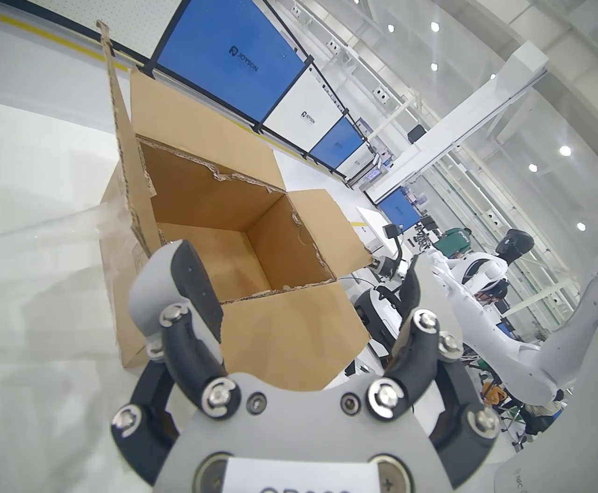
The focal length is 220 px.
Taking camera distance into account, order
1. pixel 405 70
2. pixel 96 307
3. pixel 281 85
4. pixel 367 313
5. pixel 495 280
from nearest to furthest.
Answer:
1. pixel 96 307
2. pixel 495 280
3. pixel 367 313
4. pixel 281 85
5. pixel 405 70

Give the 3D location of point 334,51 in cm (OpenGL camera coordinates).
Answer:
(83.6, 543.8, -593.5)

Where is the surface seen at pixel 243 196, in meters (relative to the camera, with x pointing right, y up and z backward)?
(-0.123, 0.103, -0.454)

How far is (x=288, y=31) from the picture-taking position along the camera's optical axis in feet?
7.31

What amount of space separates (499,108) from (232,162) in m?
8.21

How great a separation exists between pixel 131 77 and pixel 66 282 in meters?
0.28

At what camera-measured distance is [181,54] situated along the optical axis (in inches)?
75.46

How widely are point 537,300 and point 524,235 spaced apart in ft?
22.86

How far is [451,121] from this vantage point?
6069mm

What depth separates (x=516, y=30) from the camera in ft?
15.17

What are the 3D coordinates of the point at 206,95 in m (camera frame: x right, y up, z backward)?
(-1.068, 1.662, -2.365)

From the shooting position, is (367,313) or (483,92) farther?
(483,92)

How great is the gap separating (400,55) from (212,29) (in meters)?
7.16

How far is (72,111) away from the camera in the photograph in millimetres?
1136

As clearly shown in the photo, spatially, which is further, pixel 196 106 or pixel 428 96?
pixel 428 96

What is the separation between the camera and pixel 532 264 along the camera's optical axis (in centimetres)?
633.4

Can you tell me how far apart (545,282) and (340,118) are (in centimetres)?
760.2

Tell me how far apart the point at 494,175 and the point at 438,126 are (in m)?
3.06

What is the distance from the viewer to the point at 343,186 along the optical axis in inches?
225.04

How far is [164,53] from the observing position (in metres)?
1.85

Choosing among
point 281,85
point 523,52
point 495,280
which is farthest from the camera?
point 523,52

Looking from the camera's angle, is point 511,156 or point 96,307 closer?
point 96,307

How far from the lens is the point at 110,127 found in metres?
1.29
